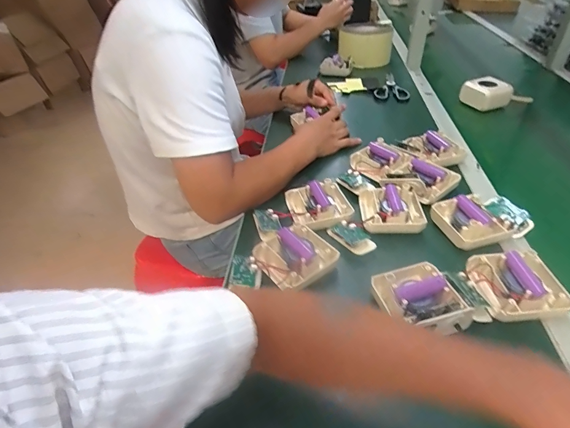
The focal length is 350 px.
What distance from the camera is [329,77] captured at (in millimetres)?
1152

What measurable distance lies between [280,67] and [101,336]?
4.654ft

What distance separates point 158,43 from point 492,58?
5.130ft

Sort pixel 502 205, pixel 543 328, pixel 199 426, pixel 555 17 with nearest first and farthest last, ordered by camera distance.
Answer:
1. pixel 199 426
2. pixel 543 328
3. pixel 502 205
4. pixel 555 17

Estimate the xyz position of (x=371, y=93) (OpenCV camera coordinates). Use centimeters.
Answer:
(25.3, -35.2, 100.6)

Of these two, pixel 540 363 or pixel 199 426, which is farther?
pixel 199 426

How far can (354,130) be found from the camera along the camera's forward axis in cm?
106.1

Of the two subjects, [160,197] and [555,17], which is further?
[555,17]

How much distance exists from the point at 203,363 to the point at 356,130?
93.9 centimetres

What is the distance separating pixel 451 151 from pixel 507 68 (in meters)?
1.150

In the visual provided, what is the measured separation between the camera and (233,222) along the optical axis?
80.1 centimetres

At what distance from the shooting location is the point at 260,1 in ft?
2.102

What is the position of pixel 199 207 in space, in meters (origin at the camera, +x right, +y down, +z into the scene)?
(-0.139, -0.011, 0.570)

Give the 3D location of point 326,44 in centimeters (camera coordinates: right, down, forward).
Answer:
(19.7, -80.5, 164.2)

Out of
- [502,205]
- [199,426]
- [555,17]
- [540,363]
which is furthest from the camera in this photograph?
[555,17]

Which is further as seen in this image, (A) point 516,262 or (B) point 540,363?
(A) point 516,262

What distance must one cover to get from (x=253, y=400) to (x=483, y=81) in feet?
3.187

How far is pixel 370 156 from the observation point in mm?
673

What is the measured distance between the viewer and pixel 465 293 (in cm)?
41.6

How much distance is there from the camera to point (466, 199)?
1.730ft

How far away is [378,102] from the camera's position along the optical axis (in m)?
1.013

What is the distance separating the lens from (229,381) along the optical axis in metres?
0.254

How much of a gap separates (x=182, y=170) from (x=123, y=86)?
15.3 centimetres
